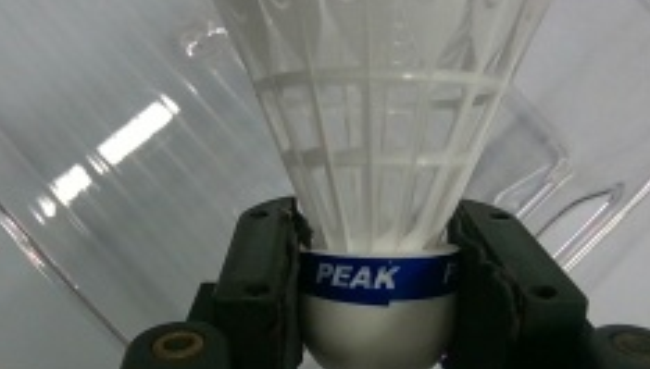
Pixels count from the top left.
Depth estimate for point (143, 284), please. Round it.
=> It's 20 cm away.
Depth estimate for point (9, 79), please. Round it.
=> It's 21 cm away.
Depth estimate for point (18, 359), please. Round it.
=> It's 19 cm away.
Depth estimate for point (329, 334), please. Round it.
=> It's 9 cm away.
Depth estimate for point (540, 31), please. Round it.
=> It's 24 cm away.
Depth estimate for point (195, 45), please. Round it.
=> It's 22 cm away.
